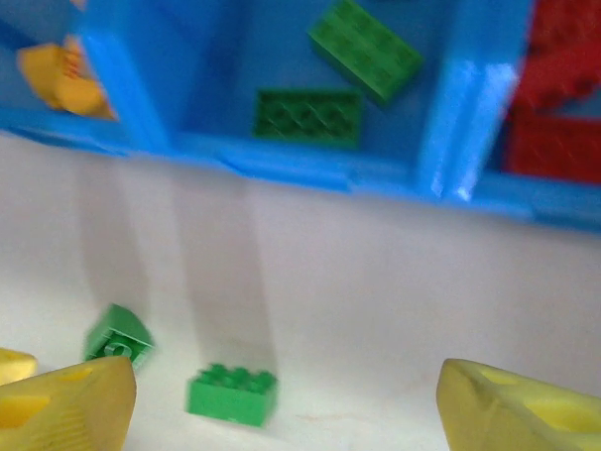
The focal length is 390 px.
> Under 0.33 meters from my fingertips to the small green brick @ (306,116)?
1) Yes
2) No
1
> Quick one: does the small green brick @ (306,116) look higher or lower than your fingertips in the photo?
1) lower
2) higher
2
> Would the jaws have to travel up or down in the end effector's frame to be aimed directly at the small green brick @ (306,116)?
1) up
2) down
1
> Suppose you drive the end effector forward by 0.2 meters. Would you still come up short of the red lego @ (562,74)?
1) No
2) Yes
1
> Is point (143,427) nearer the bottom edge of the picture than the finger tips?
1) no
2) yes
2
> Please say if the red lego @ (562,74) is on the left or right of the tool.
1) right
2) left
1
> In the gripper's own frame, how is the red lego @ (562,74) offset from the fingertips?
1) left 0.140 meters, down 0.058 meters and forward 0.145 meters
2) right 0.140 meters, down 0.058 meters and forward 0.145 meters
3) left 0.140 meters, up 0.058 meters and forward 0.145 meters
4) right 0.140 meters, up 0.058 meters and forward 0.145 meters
4
